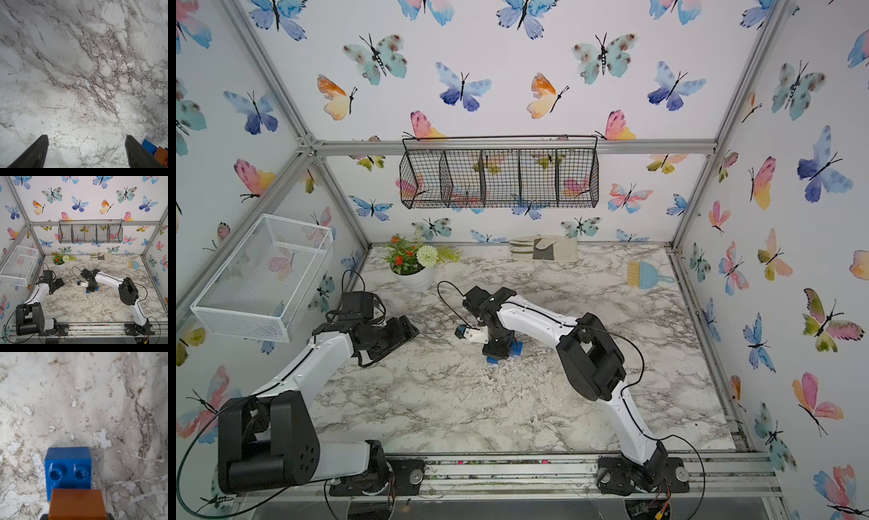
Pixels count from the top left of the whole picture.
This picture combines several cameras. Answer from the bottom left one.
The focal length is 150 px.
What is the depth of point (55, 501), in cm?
8.4
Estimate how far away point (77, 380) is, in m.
0.099
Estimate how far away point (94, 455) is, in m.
0.117
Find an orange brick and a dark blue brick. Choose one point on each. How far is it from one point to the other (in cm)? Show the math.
Orange brick: pixel (76, 505), depth ≈ 8.1 cm
Dark blue brick: pixel (69, 468), depth ≈ 9.7 cm
Gap in the image plane ≈ 1.6 cm
Depth gap = 9.7 - 8.1 = 1.6 cm
Distance = √(gap in the image plane² + depth gap²) = √(1.6² + 1.6²) = 2.3 cm
